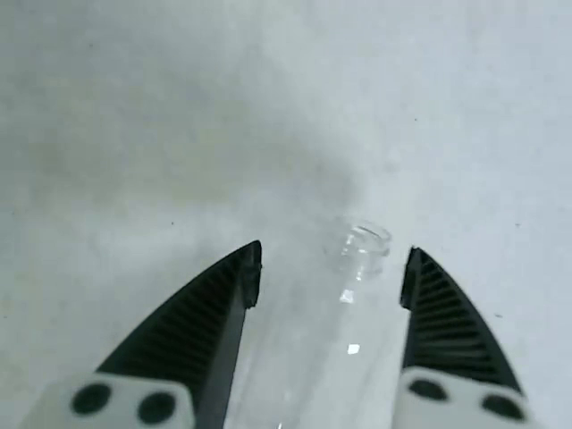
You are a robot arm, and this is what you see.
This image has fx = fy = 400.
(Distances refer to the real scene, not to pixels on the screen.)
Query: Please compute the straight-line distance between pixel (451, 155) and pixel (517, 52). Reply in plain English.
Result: My estimate is 4.0 cm.
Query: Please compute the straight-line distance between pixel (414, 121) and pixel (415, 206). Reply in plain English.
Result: My estimate is 3.2 cm.
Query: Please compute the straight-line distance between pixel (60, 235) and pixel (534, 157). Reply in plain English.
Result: My estimate is 17.6 cm.
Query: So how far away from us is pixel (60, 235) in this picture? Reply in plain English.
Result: Roughly 14.6 cm from the viewpoint.
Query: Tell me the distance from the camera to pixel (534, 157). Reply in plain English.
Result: About 15.1 cm.
